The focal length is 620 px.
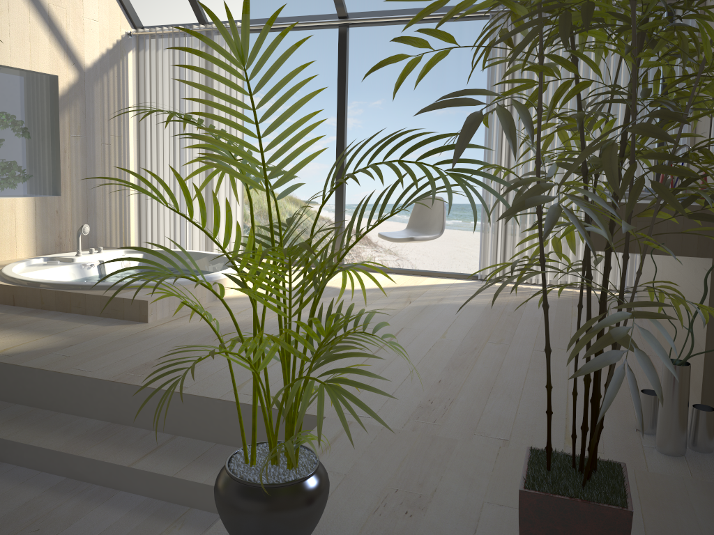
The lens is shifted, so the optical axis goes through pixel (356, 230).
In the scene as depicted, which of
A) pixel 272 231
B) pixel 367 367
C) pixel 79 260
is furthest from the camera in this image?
pixel 79 260

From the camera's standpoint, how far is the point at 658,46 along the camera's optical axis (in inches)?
43.2

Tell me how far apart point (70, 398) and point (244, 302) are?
1.49m

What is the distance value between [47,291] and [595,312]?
3324 mm

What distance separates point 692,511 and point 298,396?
1.10 metres

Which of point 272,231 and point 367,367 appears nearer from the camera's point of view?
point 272,231

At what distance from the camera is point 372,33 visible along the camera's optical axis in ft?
49.3

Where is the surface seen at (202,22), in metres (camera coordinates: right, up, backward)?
(-1.39, 1.87, -5.54)

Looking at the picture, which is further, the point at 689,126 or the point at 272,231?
the point at 689,126

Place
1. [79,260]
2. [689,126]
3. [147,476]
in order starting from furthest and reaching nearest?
[79,260]
[689,126]
[147,476]

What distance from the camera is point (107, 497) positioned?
210cm

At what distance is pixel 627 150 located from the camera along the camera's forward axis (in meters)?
1.19

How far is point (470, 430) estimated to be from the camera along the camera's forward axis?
2.08 meters

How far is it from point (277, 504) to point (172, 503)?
98cm

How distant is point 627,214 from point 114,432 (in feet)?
6.99

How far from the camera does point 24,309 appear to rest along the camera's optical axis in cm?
362

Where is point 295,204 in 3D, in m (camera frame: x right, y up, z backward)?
(-1.50, 0.64, -15.19)

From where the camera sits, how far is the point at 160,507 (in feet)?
6.71

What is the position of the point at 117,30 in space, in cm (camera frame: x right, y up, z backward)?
(-216, 181, -557)

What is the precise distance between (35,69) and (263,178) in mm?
4334

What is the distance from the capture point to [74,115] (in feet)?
16.9

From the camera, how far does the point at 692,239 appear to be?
207 cm
